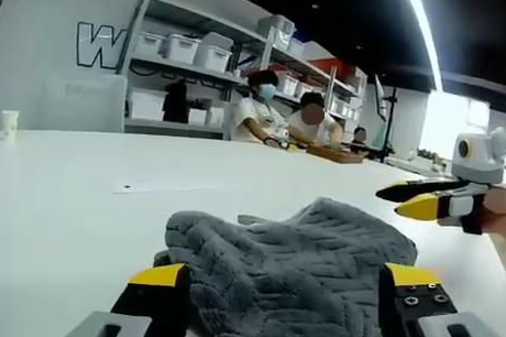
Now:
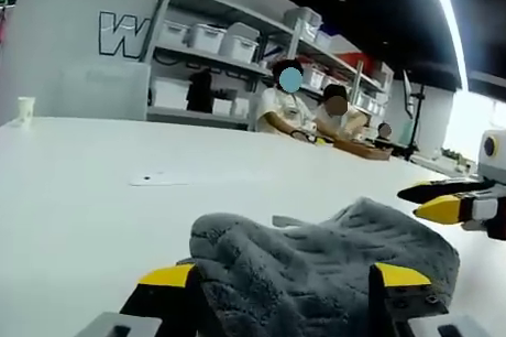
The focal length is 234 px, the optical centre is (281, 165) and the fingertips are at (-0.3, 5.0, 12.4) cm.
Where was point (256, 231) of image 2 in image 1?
[221, 226]
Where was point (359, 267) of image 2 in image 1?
[311, 255]
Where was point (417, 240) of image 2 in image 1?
[372, 233]
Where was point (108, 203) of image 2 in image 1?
[93, 210]
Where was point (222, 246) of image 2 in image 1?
[191, 236]
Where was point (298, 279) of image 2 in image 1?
[255, 263]
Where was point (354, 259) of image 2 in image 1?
[308, 249]
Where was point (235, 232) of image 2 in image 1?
[202, 225]
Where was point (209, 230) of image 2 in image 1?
[180, 224]
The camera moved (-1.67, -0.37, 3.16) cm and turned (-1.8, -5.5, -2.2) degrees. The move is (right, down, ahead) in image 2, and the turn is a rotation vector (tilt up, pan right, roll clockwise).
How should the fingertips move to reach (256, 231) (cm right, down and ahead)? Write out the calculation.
In image 1: (221, 226)
Lens distortion: too large to triangulate
Depth by eye ≈ 15.5 cm
Right of the camera ≈ -1.7 cm
Down from the camera ≈ 4.6 cm
From the fingertips = (right, down, depth) - fingertips = (-1.7, 4.6, 15.5) - (-0.3, 5.0, 12.4) = (-1.4, -0.4, 3.1) cm
Would the fingertips close on that exact spot? no
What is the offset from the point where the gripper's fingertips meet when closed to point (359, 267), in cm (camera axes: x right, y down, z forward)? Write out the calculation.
In image 1: (311, 255)
Lens distortion: too large to triangulate
Depth by eye ≈ 15.4 cm
Right of the camera ≈ 5.8 cm
Down from the camera ≈ 7.5 cm
From the fingertips = (right, down, depth) - fingertips = (5.8, 7.5, 15.4) - (-0.3, 5.0, 12.4) = (6.1, 2.5, 3.0) cm
Would the fingertips close on that exact spot? no
